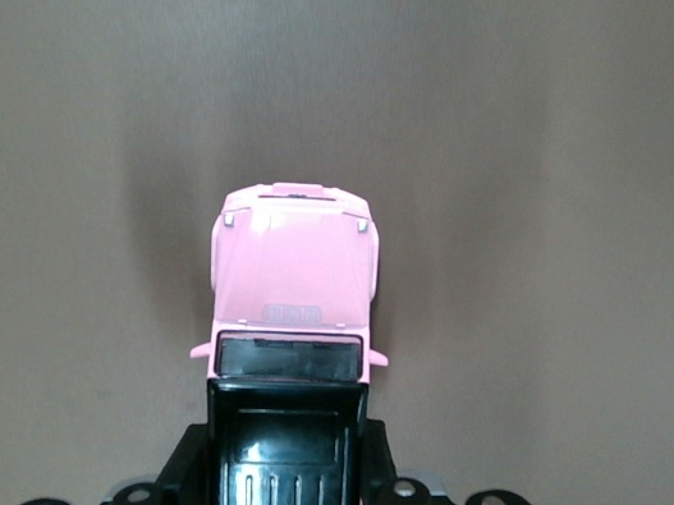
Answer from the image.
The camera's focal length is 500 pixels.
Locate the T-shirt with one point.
I can't see the T-shirt here.
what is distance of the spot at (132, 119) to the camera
It's 15.8 cm away.
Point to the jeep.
(294, 275)
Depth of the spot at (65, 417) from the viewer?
About 17.0 cm from the camera.
